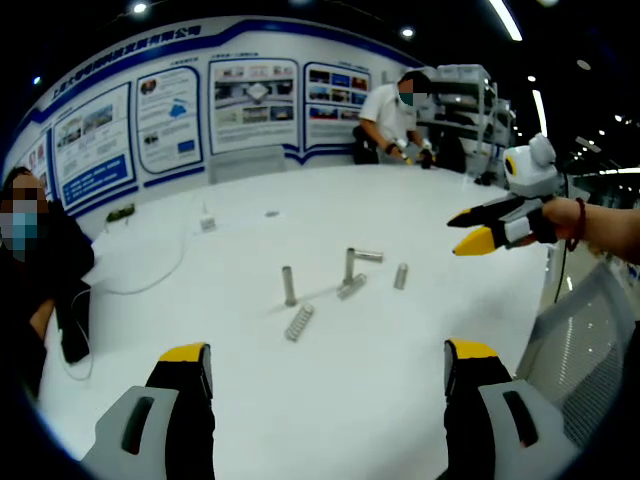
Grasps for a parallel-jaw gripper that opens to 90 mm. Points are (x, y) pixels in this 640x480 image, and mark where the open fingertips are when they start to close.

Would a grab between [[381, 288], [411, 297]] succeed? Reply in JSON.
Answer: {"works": false, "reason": "misses"}

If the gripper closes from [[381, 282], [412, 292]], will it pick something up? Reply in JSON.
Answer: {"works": false, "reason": "slips"}

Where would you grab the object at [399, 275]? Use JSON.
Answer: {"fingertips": [[389, 274], [412, 279]]}

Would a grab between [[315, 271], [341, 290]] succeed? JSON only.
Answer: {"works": false, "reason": "misses"}

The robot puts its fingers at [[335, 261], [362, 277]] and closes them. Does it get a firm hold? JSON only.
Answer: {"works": true}

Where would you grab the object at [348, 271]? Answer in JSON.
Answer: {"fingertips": [[339, 279], [361, 259]]}

